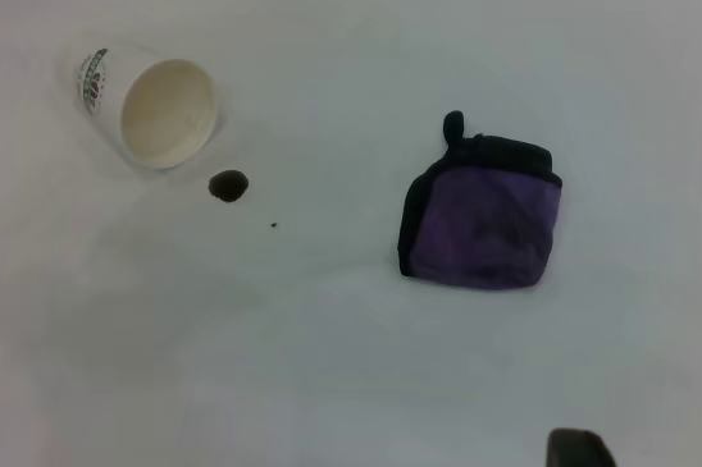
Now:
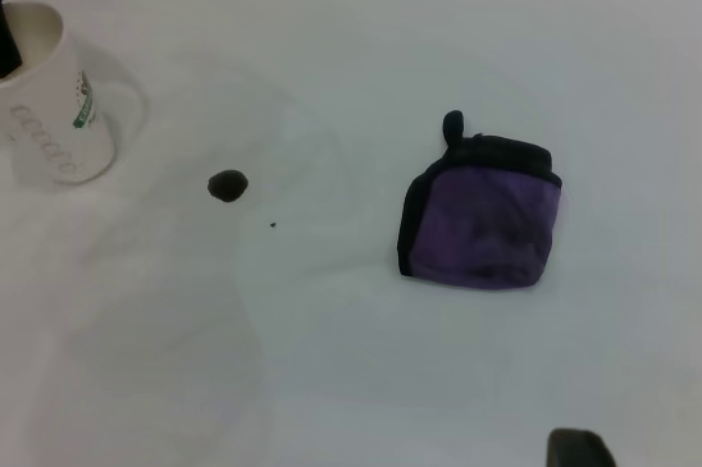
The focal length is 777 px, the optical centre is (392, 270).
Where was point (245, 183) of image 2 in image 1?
[246, 183]
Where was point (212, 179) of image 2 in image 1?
[212, 180]
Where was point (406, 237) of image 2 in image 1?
[406, 237]
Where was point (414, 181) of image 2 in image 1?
[414, 181]
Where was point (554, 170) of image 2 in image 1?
[554, 171]
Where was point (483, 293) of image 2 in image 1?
[483, 294]
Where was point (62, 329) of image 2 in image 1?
[63, 329]
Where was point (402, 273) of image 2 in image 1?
[403, 273]
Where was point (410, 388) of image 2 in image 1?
[410, 388]
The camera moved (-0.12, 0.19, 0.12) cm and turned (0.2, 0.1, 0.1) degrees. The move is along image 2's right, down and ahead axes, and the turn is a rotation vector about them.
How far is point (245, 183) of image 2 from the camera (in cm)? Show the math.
Match in image 1: (246, 183)
Lens distortion: small
Corrected for the turn = (246, 183) rotated by (-0.2, -0.1, -0.1) degrees = (245, 186)
Shift in y = 186 - 183 = 3 px, too small to triangulate
Depth ≈ 61.2 cm
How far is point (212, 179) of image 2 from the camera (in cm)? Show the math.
Match in image 1: (212, 180)
Lens distortion: small
Corrected for the turn = (212, 180) rotated by (-0.2, -0.1, -0.1) degrees = (210, 183)
Shift in y = 183 - 179 = 4 px, too small to triangulate
Depth ≈ 61.6 cm
